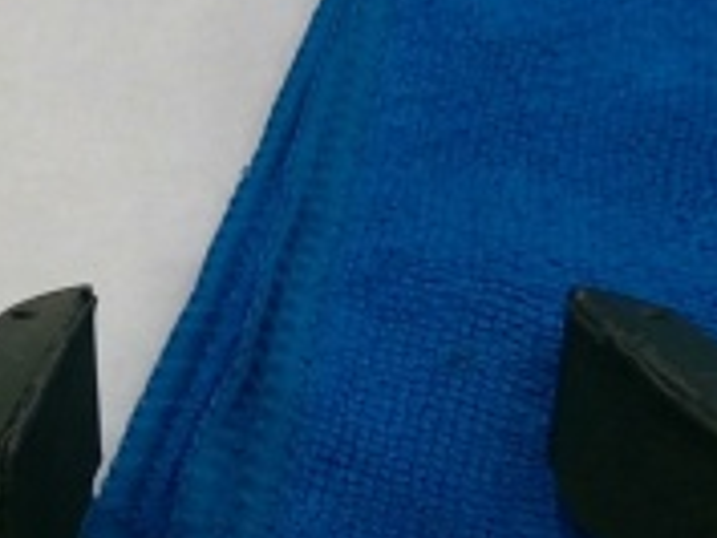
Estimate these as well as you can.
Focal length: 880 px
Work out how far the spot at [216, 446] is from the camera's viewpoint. The spot at [216, 446] sits about 0.099 m away.
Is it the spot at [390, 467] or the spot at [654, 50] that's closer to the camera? The spot at [390, 467] is the nearer one.
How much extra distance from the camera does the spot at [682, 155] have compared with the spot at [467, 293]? It's 0.022 m deeper.
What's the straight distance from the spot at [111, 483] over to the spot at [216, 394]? 0.017 m or so.
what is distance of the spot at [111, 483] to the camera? About 0.097 m.
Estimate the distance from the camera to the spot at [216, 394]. Close to 0.106 m.
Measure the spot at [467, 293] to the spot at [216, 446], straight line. Estimated: 0.033 m.
